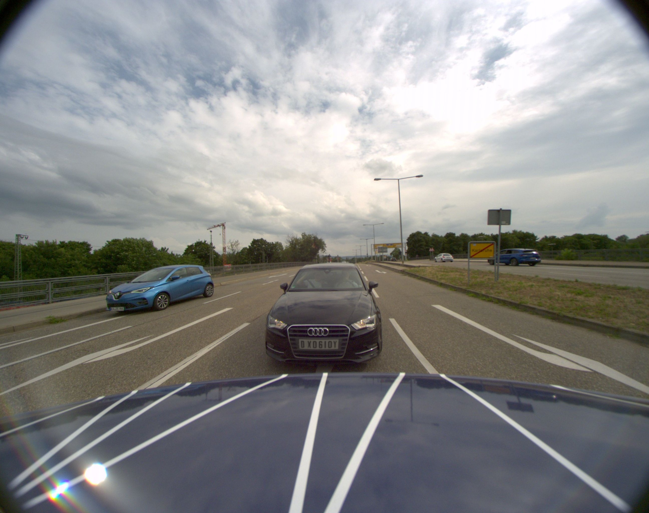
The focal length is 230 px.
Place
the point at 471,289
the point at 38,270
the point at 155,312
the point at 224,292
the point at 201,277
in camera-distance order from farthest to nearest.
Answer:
the point at 38,270 → the point at 224,292 → the point at 201,277 → the point at 471,289 → the point at 155,312

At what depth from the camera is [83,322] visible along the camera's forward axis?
744 centimetres

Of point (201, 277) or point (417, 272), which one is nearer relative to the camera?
point (201, 277)

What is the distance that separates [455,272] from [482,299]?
7.22 m

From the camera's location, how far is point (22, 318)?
7627mm

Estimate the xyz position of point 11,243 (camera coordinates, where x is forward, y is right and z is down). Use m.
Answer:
(66.00, -90.97, -4.62)

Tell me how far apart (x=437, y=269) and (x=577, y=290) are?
1018cm

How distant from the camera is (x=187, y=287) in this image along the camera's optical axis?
9.15m

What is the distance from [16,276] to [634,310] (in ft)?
333

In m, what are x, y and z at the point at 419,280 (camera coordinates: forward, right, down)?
(13.76, 5.65, 1.32)

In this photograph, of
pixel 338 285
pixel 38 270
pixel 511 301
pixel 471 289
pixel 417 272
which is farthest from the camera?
pixel 38 270

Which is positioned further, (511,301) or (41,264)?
(41,264)

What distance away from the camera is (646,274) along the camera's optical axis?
11948 millimetres

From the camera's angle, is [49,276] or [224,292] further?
[49,276]

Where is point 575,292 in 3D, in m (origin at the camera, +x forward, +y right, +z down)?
(6.62, 7.26, 0.99)

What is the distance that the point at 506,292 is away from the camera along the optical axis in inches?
303

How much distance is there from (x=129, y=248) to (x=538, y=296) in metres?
86.2

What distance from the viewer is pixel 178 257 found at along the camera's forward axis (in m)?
75.3

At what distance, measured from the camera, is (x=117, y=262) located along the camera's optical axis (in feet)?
212

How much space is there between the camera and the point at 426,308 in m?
6.95

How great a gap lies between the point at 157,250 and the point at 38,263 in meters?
24.0

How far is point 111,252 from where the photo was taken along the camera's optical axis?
213 feet

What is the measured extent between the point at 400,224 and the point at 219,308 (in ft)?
75.2
